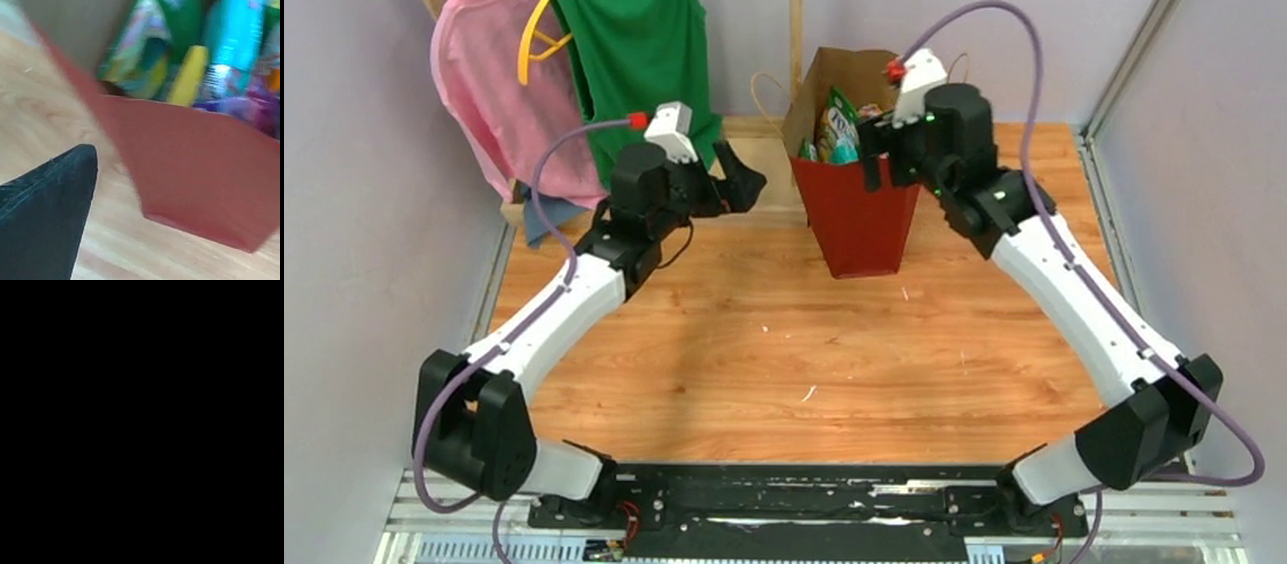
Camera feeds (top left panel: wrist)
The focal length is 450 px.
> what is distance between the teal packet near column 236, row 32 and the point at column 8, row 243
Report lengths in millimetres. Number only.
268
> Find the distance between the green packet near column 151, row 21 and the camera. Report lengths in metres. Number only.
0.341
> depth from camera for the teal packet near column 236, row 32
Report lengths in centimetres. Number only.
32.7
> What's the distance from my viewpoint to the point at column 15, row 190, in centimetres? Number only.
10.9
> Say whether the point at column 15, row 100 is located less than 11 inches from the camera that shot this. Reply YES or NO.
NO
